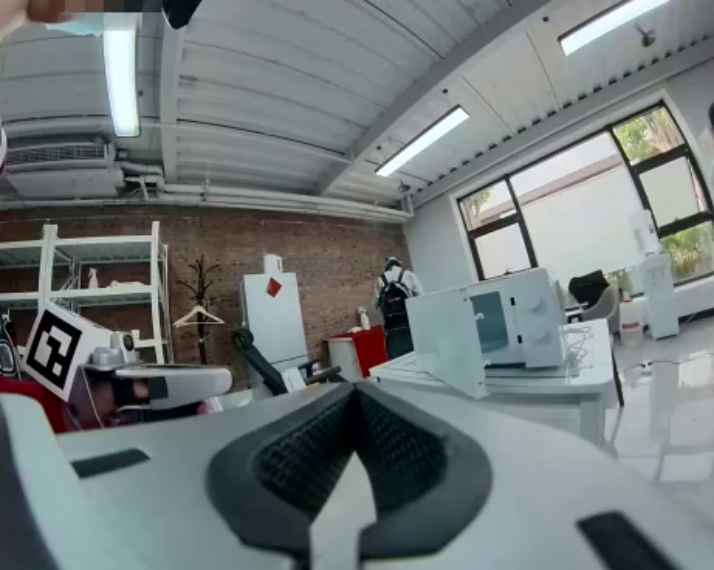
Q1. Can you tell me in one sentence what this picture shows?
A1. A wide-angle view over a gripper's dark jaws shows a bright room with a brick wall, white shelves, a fridge, a white microwave with its door open on a table, large windows, and a person wearing a backpack in the background.

Q2. Distance of the point at (x=171, y=120) from the lens? (in meters) Just the number.
A2. 1.31

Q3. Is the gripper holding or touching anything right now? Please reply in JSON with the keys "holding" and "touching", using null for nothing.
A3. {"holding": null, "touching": null}

Q4. Please report the distance between the lens and the open door at (x=449, y=341). (in meters) Just the number.
A4. 0.54

Q5. Who's closer to the camera, the point at (x=370, y=135) or the point at (x=386, y=84)?
A5. point at (x=386, y=84)

Q6. Depth to the point at (x=538, y=276), please. (in meters) Just the number.
A6. 0.47

